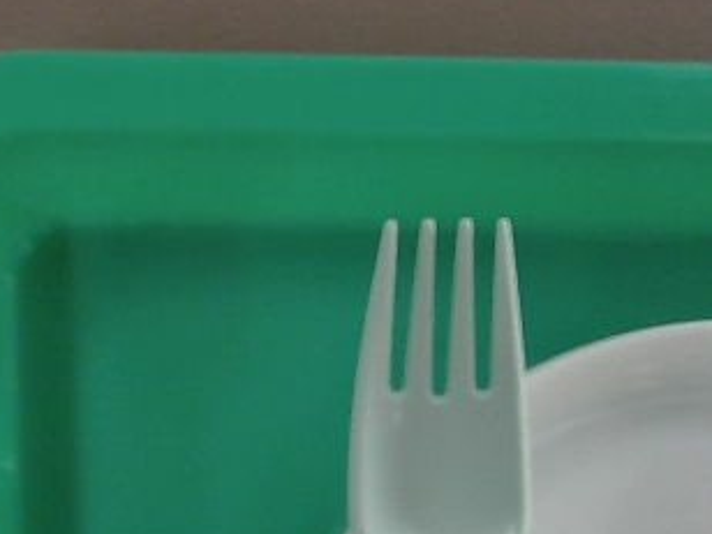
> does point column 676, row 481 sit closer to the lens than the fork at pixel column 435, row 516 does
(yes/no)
no
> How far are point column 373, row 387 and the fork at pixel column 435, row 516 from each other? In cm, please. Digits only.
2.5
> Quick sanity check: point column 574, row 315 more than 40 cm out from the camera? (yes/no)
no
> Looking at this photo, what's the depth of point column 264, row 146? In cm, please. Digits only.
19.5
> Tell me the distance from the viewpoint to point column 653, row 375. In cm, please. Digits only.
20.3
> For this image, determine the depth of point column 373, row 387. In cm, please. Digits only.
16.5
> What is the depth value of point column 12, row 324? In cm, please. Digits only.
21.0
